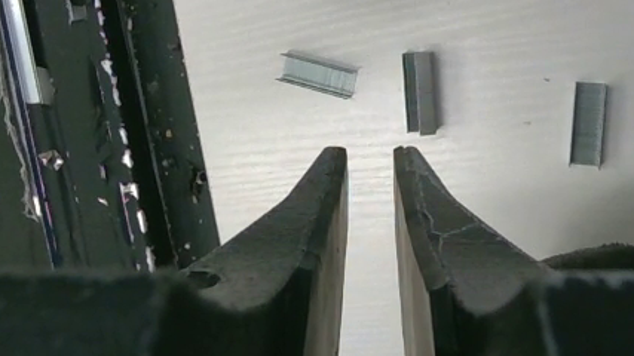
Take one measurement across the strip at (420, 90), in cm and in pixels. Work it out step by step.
True span ≈ 3.7 cm
Opposite edges: (418, 50), (423, 135)
Span in pixels = √((423 − 418)² + (135 − 50)²) = 85 px
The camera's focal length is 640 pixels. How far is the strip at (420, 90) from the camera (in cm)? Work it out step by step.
Depth = focal length × true span ÷ span in pixels = 640 × 3.7 ÷ 85 = 27.9 cm
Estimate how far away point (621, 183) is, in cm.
27.4
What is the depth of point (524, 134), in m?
0.282
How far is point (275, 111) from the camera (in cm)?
31.2
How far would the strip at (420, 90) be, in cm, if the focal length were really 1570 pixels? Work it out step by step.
Depth = focal length × true span ÷ span in pixels = 1570 × 3.7 ÷ 85 = 68.3 cm
